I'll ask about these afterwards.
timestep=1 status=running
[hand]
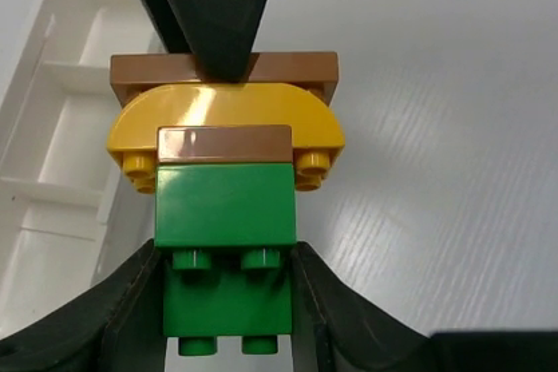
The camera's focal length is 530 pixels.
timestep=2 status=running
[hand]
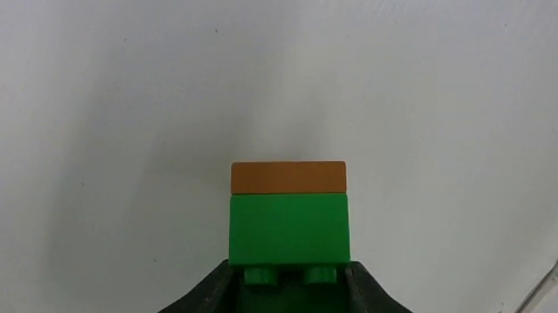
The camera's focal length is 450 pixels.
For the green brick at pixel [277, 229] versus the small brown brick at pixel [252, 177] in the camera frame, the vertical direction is down.
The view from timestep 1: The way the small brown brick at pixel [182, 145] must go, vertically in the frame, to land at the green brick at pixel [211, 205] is down.
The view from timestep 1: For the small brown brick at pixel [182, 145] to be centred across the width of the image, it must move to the right.
